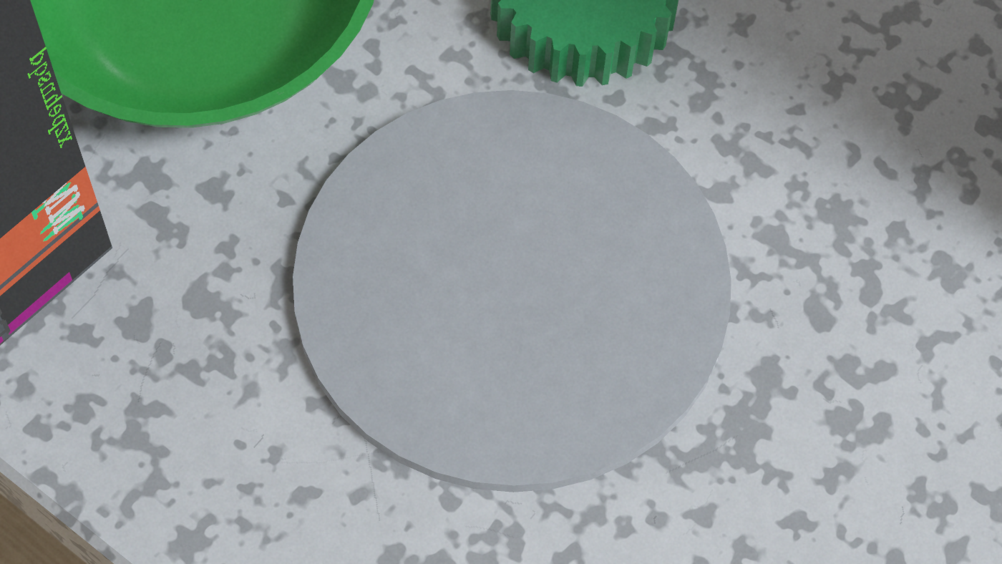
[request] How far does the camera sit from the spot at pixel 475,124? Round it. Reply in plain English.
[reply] The spot at pixel 475,124 lies at roughly 17 in from the camera.
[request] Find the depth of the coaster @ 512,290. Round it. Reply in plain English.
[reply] Measured from the camera, the coaster @ 512,290 is 17 in away.
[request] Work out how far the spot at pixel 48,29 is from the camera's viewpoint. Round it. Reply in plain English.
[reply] In camera coordinates, the spot at pixel 48,29 has a depth of 17 in.
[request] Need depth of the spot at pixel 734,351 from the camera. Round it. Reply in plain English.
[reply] The camera's distance to the spot at pixel 734,351 comes out to 17 in.
